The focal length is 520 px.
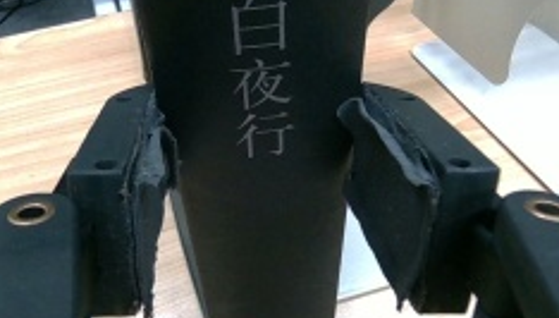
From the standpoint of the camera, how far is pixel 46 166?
237 mm

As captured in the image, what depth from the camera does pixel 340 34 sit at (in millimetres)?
91

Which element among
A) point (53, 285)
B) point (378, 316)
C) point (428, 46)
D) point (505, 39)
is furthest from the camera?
point (428, 46)

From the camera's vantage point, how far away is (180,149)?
10.3 cm

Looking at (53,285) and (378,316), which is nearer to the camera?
(53,285)

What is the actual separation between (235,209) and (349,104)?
0.034 meters

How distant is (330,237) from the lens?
129 mm

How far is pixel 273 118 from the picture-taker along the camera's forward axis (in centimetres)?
9.6

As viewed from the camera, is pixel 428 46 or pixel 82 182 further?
pixel 428 46

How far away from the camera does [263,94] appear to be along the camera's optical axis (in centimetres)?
9.2

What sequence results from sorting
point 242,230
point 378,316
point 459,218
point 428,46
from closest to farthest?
1. point 459,218
2. point 242,230
3. point 378,316
4. point 428,46

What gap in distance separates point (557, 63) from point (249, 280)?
0.246m

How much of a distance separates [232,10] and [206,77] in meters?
0.013

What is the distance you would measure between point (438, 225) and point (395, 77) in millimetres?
222

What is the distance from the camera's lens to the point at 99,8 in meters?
1.549

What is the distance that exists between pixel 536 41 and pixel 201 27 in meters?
0.287

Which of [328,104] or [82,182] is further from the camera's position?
[328,104]

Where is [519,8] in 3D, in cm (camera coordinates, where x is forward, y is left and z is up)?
(22.4, -9.9, 6.3)

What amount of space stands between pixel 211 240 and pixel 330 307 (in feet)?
0.163

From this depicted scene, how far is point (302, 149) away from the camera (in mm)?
102

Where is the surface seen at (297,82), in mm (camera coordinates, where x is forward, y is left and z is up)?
(93, -3, 14)

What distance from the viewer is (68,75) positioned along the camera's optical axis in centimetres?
28.9

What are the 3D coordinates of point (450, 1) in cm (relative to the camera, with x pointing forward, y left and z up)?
(26.5, -8.4, 7.9)
